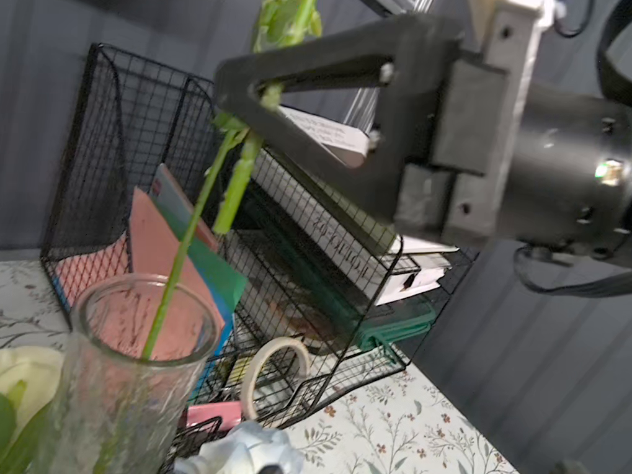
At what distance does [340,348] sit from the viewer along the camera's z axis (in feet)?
1.620

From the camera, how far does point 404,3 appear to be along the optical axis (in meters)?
0.664

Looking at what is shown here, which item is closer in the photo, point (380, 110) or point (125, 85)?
point (380, 110)

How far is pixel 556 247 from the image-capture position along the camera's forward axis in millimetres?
128

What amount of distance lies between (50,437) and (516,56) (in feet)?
1.051

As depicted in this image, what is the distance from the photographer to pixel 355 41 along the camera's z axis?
0.130m

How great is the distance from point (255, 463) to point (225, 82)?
0.263m

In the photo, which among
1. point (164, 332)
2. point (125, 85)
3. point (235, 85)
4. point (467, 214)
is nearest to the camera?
point (467, 214)

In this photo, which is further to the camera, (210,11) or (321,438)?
(210,11)

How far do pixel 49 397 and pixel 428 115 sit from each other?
37.9cm

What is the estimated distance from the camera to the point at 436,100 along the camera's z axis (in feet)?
0.390

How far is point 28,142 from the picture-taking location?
52.6 centimetres

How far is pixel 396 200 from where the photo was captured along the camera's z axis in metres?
0.122

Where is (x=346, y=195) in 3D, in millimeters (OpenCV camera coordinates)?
(11, -12, 133)

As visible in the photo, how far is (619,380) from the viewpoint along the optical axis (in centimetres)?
49.8

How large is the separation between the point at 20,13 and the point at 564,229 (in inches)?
20.20

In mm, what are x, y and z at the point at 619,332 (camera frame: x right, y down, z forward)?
(419, 124, 496)

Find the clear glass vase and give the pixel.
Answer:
(117, 411)
